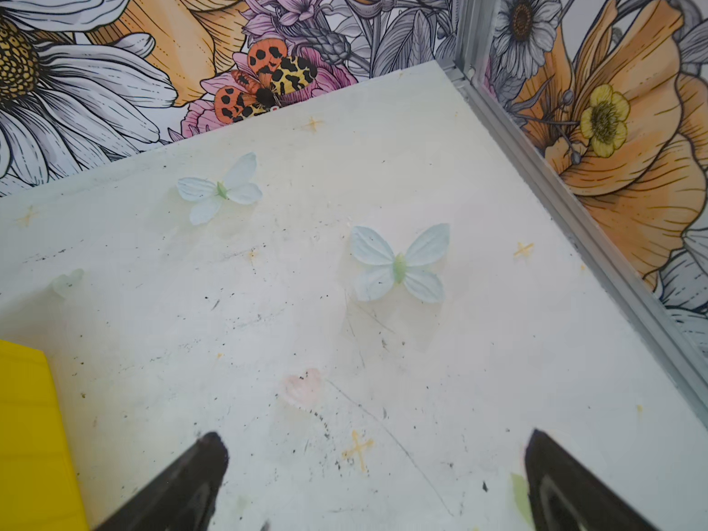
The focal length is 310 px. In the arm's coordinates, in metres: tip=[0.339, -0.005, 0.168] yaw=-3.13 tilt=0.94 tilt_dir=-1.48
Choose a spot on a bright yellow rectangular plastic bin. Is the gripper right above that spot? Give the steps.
Bright yellow rectangular plastic bin: at (13, 412)
Where the gripper would land: (393, 440)
Gap right in the picture ~ -0.267 m
Gap up in the picture ~ 0.019 m
Picture right, in the arm's axes = (cos(yaw), sin(yaw)) = (cos(-3.13), sin(-3.13)) = (-1.000, -0.012)
Picture up, in the arm's axes = (-sin(yaw), cos(yaw)) = (0.012, -1.000)
Move = gap right * picture right + gap up * picture up = -0.267 * (-1.000, -0.012) + 0.019 * (0.012, -1.000) = (0.267, -0.016) m
Goal = tip + move = (0.339, -0.005) + (0.267, -0.016) = (0.606, -0.021) m
Distance to move = sqrt(0.267**2 + (-0.016)**2) = 0.267 m
Lined up (within 0.02 m)? 0.267 >= 0.02, so no
